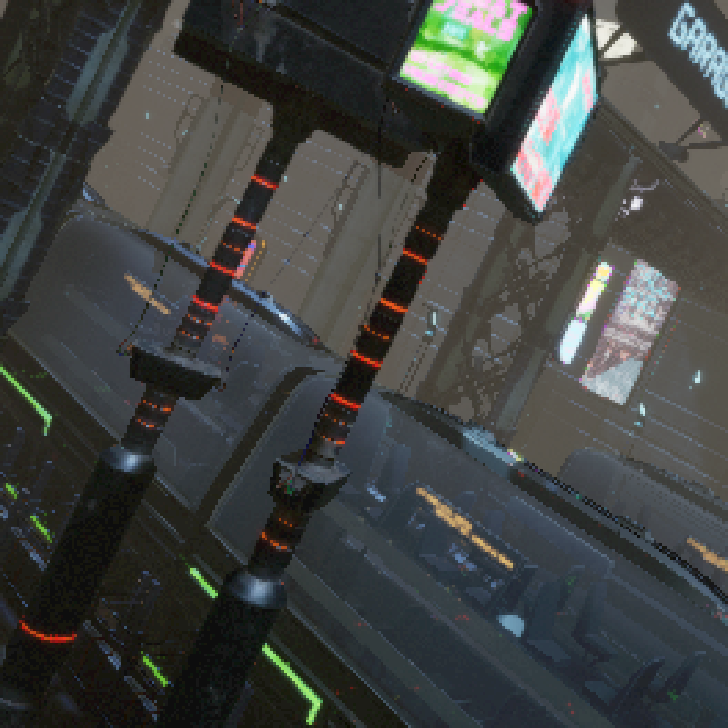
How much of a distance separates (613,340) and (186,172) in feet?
63.3

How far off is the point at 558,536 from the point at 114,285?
40.1 feet

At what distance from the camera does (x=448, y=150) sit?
721 centimetres

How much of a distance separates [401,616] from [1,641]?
5257mm

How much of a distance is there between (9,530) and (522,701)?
7995 mm

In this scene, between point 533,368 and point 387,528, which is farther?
point 533,368

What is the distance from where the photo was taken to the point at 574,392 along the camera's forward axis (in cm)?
3756

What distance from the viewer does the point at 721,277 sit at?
2829 cm

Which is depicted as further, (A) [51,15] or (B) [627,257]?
(B) [627,257]

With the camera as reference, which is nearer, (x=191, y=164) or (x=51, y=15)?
(x=51, y=15)

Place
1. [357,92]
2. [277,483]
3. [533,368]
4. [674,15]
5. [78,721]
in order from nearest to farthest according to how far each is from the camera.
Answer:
[277,483], [357,92], [78,721], [674,15], [533,368]

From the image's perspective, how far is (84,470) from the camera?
645 inches

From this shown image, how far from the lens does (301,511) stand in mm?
7676

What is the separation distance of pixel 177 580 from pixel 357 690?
4.16 m

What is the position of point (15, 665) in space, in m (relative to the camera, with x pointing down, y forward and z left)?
(2.93, 9.88, 3.29)

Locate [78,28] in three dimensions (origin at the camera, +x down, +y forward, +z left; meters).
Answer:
(-5.00, 13.86, 4.05)

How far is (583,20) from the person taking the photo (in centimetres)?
622

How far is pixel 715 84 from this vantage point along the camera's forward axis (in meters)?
19.3

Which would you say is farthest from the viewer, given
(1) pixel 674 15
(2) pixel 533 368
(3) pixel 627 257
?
(3) pixel 627 257

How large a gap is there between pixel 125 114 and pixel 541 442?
45648 millimetres

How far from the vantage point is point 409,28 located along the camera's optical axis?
633 centimetres

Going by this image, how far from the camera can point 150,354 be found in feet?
30.7

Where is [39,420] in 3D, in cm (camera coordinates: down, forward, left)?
(93, 1771, 562)
